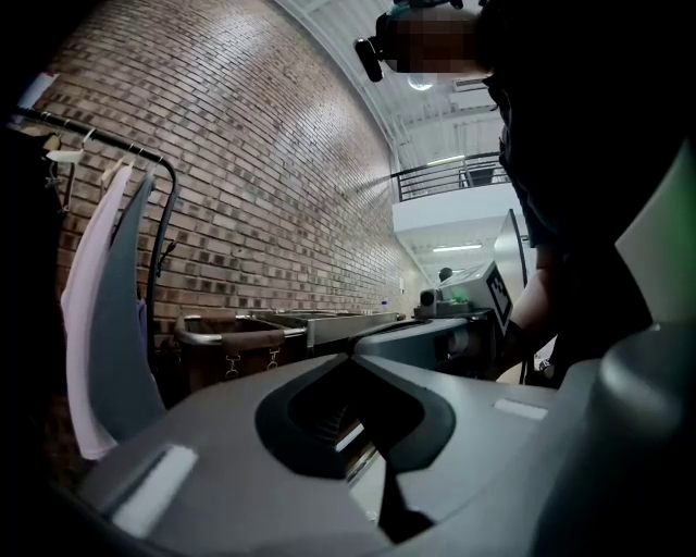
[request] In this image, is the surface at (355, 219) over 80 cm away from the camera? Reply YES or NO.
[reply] YES
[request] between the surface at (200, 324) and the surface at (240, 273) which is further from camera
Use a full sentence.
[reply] Between the surface at (200, 324) and the surface at (240, 273), the more distant from the lens is the surface at (240, 273).
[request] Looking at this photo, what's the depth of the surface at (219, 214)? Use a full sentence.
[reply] The surface at (219, 214) appears at a camera distance of 61.2 cm.
